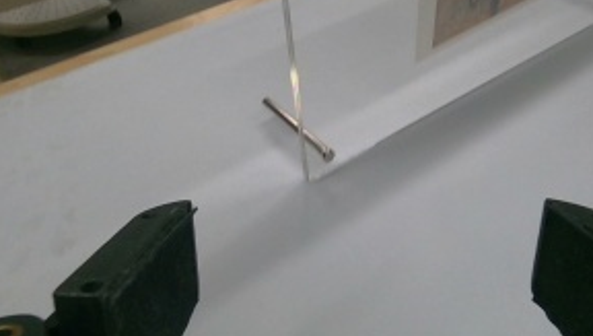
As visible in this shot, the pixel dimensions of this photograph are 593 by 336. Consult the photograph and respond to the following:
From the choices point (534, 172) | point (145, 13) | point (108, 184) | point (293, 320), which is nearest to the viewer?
point (293, 320)

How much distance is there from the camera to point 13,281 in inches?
9.10

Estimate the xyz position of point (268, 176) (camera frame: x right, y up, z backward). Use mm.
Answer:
(-16, -5, -269)

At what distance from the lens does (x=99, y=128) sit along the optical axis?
0.32 m

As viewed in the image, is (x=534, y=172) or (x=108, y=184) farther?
(x=108, y=184)

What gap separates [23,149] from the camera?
1.013 feet

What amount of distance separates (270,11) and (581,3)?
0.899 feet

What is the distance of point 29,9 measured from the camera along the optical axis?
1.68m

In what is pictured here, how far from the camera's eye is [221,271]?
22.3cm

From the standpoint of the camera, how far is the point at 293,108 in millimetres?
315

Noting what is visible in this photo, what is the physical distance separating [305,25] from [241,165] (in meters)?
0.18

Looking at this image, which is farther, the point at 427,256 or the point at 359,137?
the point at 359,137

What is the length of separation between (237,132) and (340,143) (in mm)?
69

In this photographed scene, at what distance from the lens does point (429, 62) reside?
0.34 metres

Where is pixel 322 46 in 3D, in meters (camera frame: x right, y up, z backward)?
(0.021, 0.098, -0.371)

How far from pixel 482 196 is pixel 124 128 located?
0.776ft

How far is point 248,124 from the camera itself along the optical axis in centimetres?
30.6

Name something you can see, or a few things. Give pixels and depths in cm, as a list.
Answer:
- pin [293, 122]: 29.9 cm
